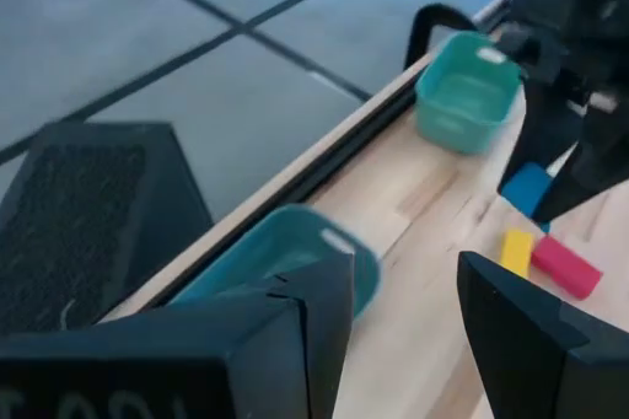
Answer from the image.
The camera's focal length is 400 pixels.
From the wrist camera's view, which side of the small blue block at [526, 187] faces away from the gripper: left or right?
right

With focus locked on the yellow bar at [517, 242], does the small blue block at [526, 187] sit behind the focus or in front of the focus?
in front of the focus

